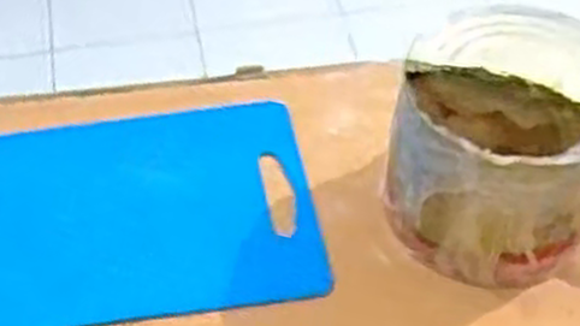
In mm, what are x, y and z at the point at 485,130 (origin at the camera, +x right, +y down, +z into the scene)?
(139, -22, 714)

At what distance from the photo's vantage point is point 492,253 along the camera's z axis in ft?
2.29

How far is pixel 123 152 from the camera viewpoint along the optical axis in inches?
31.65

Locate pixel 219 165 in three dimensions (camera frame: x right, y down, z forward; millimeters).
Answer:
(-58, 2, 789)

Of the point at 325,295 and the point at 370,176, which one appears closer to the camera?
the point at 325,295

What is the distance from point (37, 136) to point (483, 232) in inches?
14.99

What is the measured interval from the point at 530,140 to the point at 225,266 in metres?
0.24

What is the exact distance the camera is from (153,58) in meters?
1.90

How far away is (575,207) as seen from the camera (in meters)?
0.66

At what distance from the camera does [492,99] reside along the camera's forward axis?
0.67 m

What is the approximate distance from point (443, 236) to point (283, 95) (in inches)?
8.51

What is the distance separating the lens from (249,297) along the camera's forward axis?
0.70m

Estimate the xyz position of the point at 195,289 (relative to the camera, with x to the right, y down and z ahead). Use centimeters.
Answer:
(-7.0, 9.4, 70.6)

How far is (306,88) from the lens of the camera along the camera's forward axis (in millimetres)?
837

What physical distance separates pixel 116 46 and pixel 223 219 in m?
1.23

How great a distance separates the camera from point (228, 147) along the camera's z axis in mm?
803

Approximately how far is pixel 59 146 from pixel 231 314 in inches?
9.09

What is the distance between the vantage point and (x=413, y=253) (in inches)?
28.79

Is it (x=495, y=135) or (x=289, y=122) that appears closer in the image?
(x=495, y=135)

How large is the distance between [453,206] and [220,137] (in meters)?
0.23
